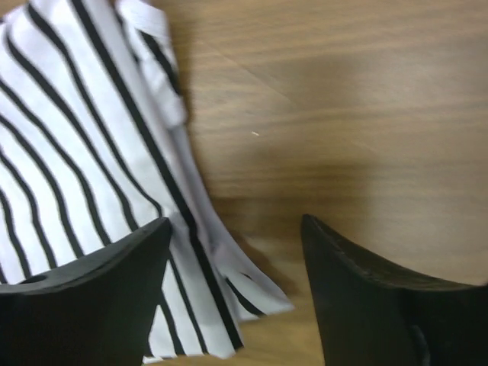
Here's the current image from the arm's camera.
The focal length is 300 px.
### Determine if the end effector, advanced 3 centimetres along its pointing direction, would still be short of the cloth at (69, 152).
Yes

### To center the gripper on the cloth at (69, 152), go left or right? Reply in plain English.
Left for the cloth at (69, 152).

